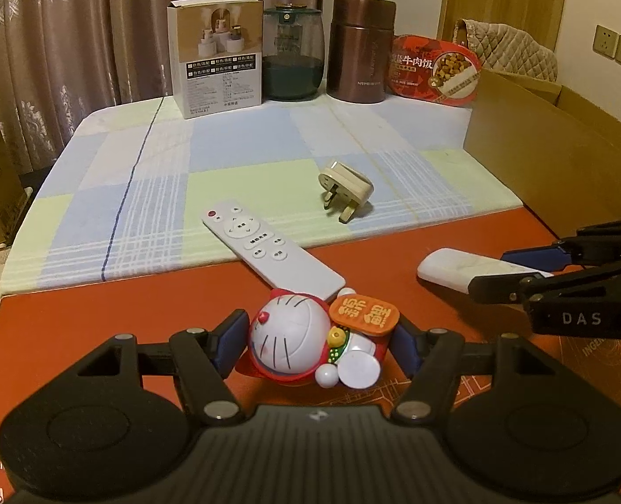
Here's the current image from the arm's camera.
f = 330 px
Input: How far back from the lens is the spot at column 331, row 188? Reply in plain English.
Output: Estimated at 29.3 cm.
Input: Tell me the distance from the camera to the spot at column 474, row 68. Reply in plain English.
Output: Estimated at 51.7 cm.
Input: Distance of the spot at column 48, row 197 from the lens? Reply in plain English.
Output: Maybe 30.8 cm.
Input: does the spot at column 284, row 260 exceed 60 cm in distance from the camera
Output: no
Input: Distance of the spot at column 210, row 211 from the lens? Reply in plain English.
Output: The depth is 29.1 cm.
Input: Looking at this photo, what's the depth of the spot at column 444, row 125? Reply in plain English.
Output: Depth: 49.3 cm.
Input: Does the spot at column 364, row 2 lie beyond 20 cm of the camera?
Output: yes
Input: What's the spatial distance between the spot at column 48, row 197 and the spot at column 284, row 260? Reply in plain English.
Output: Straight line: 31.8 cm.
